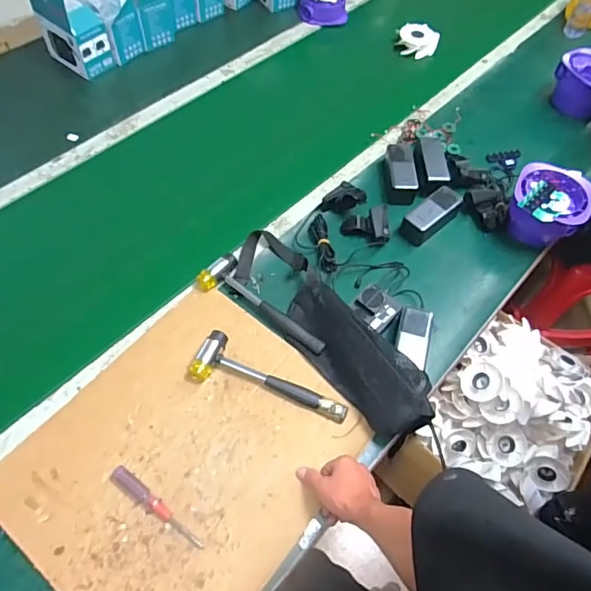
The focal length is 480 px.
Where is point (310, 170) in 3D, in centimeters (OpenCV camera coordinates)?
(3.6, -30.5, 115.5)

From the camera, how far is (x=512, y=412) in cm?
107.1

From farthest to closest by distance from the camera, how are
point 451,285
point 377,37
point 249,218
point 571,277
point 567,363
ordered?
point 377,37, point 571,277, point 567,363, point 249,218, point 451,285

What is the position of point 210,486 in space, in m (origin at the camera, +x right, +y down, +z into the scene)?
(-0.123, 0.275, 0.700)

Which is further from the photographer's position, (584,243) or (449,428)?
(584,243)

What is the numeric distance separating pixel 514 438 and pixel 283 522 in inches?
26.25

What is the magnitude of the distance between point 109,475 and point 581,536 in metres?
0.778

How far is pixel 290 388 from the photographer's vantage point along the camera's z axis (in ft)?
2.504

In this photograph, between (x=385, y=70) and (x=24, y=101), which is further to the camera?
(x=385, y=70)

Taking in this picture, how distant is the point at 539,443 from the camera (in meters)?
1.138

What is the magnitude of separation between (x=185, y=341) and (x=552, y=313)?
1.154 m

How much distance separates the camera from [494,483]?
42.06 inches

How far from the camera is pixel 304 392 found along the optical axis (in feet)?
2.489

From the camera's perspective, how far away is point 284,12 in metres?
1.405

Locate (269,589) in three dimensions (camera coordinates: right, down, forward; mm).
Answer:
(-34, 385, 638)

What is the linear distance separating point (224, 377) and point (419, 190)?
0.550 meters

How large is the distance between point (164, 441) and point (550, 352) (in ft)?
3.342

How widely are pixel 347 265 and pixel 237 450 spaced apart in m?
0.392

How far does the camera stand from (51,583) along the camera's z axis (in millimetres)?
625

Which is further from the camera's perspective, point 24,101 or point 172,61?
point 172,61

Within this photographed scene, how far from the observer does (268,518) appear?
2.222ft

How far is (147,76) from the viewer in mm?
1240

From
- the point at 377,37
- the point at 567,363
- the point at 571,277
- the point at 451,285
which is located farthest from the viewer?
the point at 377,37
